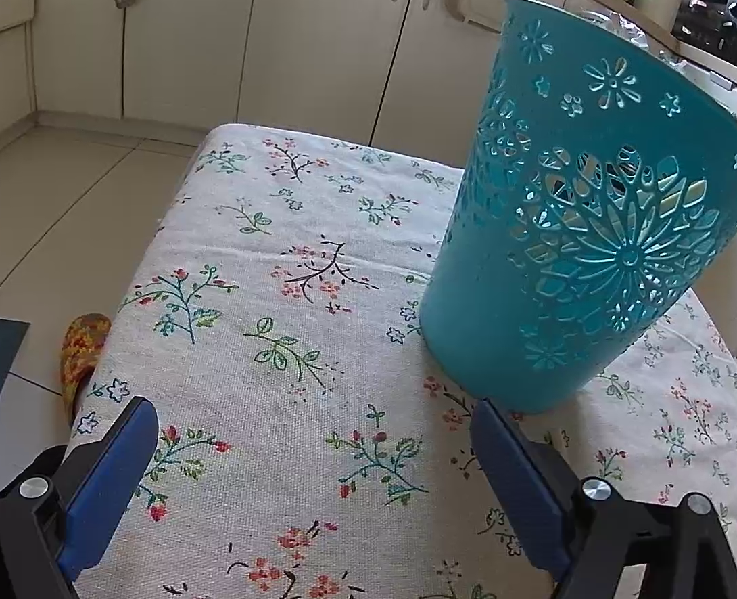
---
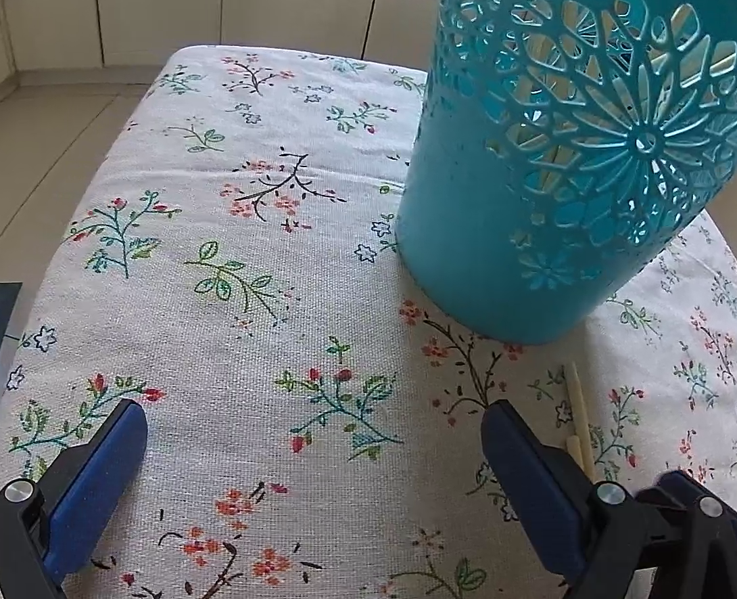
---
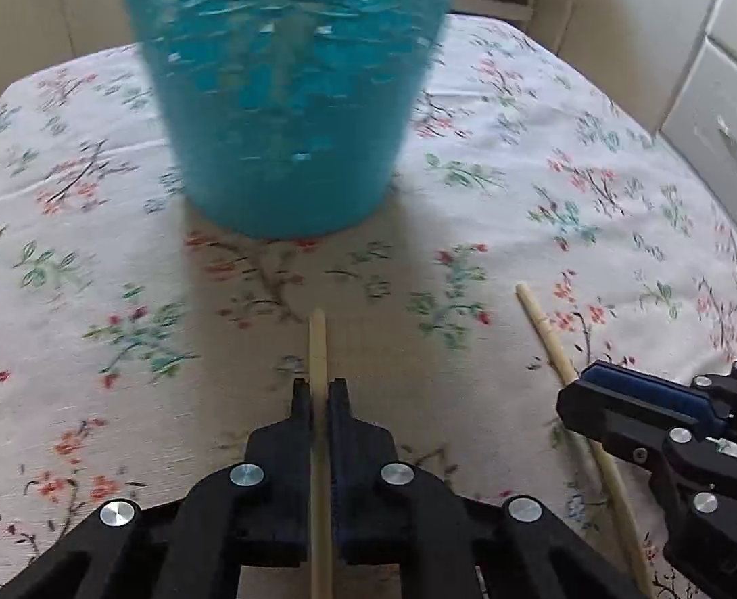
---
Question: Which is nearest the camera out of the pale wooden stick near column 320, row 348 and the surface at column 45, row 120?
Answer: The pale wooden stick near column 320, row 348.

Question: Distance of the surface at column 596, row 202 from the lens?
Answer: The camera is 8.4 inches from the surface at column 596, row 202.

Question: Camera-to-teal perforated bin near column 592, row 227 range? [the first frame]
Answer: Somewhere near 4.7 inches.

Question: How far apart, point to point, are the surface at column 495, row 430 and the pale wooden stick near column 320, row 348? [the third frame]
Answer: My estimate is 2.6 inches.

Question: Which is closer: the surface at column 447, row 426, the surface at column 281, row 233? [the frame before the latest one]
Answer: I'd say the surface at column 447, row 426.

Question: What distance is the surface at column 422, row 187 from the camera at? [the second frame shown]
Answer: Roughly 5.8 inches from the viewpoint.

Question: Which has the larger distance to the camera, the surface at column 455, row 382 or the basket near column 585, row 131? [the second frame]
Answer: The surface at column 455, row 382 is deeper.

